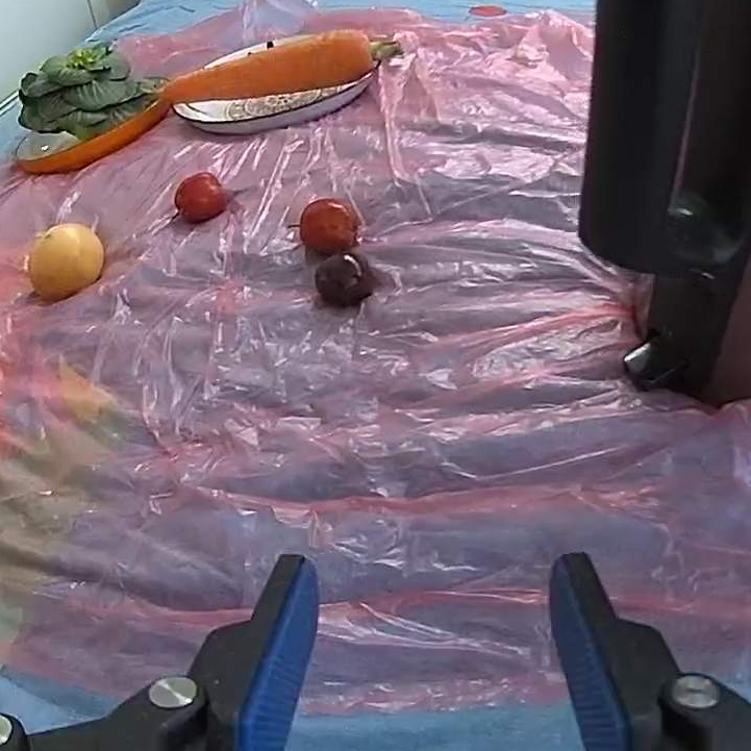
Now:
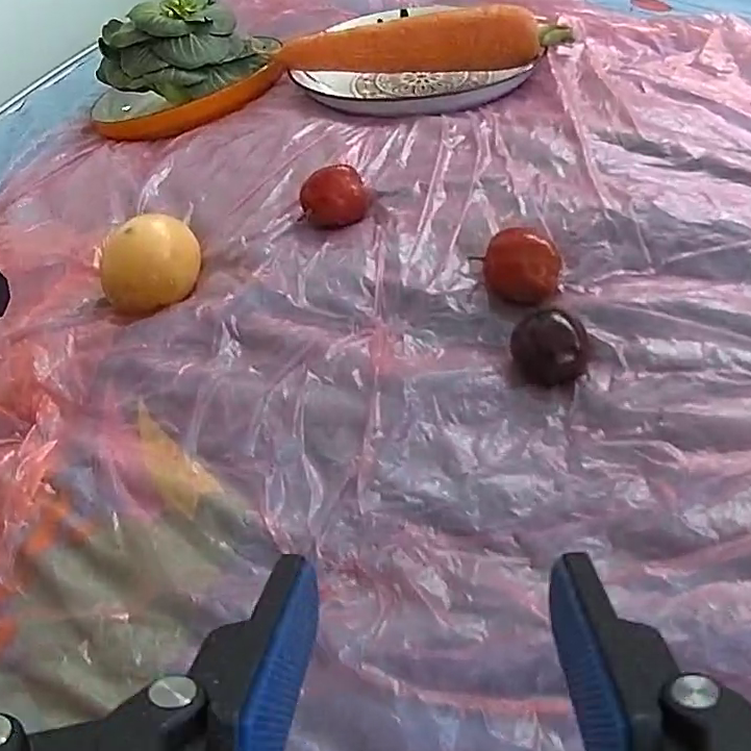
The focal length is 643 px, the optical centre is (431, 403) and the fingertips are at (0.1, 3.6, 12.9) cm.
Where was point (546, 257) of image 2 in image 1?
[342, 218]
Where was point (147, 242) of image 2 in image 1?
[62, 245]
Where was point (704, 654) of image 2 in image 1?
[435, 461]
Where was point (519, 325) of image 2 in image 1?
[320, 267]
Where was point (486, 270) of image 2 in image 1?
[301, 233]
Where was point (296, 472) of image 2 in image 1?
[164, 382]
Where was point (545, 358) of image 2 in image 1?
[338, 286]
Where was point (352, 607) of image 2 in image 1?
[195, 456]
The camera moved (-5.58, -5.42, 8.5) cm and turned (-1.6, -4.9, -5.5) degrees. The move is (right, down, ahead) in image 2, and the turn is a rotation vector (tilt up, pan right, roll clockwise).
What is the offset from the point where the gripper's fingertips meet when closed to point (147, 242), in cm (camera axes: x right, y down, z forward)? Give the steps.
In image 1: (62, 245)
Lens distortion: too large to triangulate
Depth by eye ~ 27.9 cm
Right of the camera ~ -13.6 cm
Down from the camera ~ -7.7 cm
From the fingertips = (right, down, depth) - fingertips = (-13.6, -7.7, 27.9) - (0.1, 3.6, 12.9) = (-13.7, -11.3, 15.0) cm
Between the fingers? no
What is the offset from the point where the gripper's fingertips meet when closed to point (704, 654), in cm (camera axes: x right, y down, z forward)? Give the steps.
In image 1: (435, 461)
Lens distortion: too large to triangulate
Depth by eye ~ 16.0 cm
Right of the camera ~ 7.7 cm
Down from the camera ~ 7.1 cm
From the fingertips = (right, down, depth) - fingertips = (7.7, 7.1, 16.0) - (0.1, 3.6, 12.9) = (7.6, 3.5, 3.1) cm
Between the fingers? no
